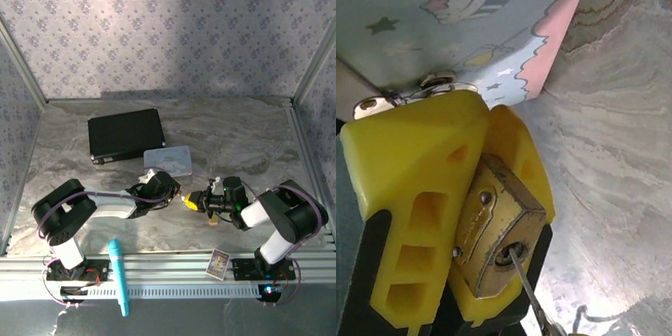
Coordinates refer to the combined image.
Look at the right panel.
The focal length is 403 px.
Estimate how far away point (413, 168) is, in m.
0.094
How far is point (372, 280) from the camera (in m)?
0.097
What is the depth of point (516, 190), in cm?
9.9
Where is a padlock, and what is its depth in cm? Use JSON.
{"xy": [493, 242], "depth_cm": 9.7}
